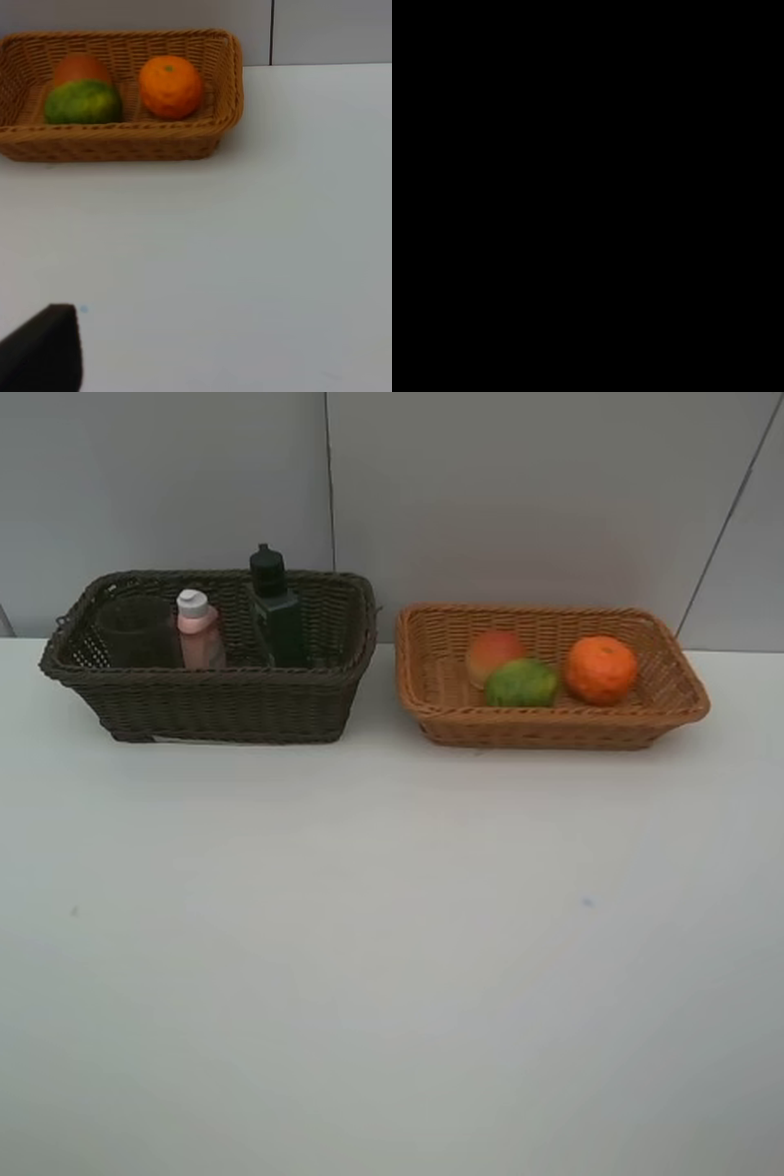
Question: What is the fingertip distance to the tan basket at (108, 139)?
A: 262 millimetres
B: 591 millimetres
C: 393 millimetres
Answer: C

